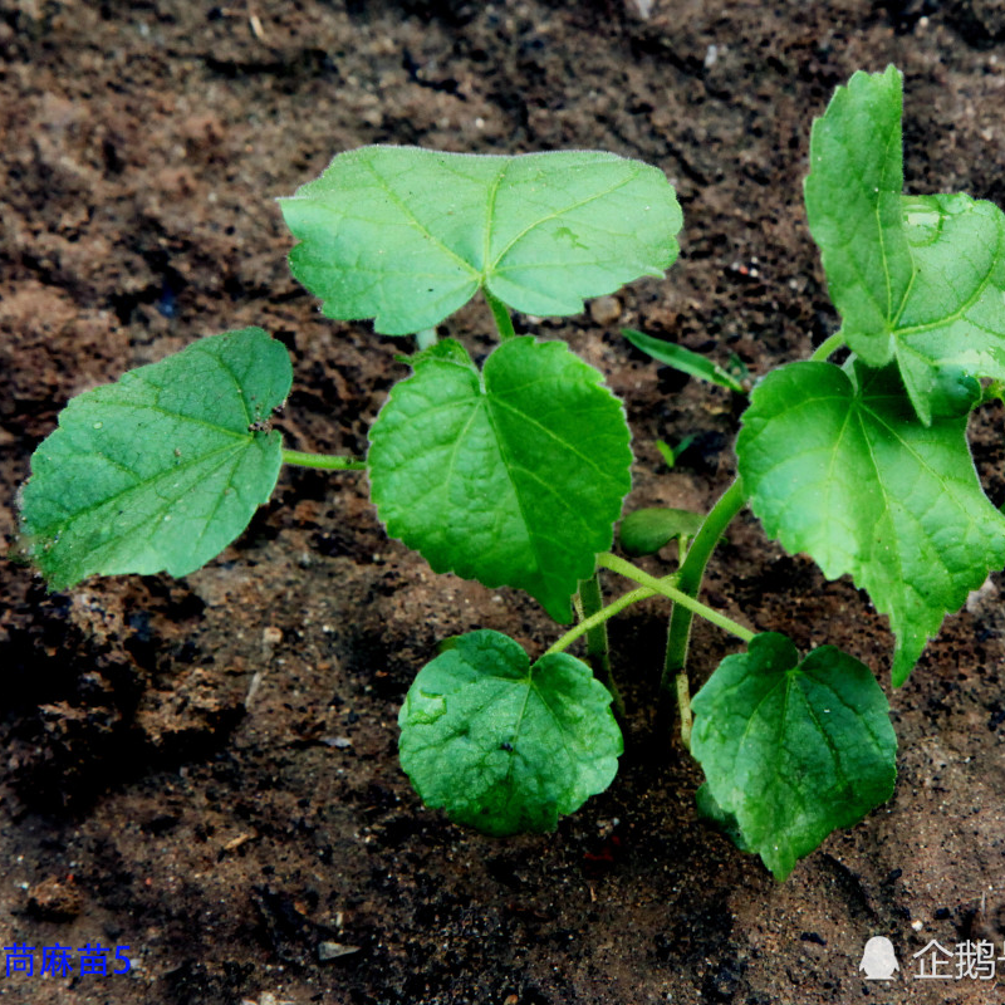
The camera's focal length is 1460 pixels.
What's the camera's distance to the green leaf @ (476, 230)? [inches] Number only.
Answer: 7.1
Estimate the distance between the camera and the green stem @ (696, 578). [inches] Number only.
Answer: 7.8
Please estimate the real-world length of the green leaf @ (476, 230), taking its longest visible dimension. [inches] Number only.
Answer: 1.9
